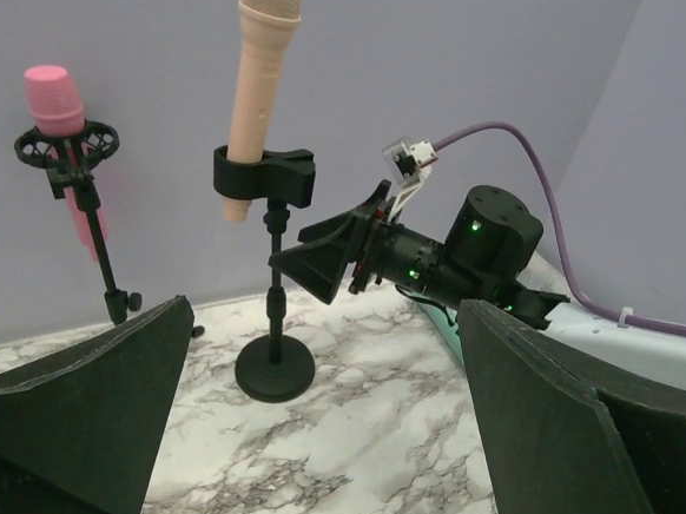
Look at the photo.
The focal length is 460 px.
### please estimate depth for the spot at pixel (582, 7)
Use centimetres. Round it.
The camera is 68 centimetres from the spot at pixel (582, 7).

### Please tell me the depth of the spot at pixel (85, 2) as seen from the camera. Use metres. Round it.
Looks like 0.45 metres.

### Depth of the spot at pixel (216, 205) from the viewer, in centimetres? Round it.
Its depth is about 65 centimetres.

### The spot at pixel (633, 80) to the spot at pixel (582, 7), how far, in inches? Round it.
6 inches or so.

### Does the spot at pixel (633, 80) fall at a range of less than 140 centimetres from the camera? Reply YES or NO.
YES

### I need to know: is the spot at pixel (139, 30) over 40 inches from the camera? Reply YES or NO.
NO

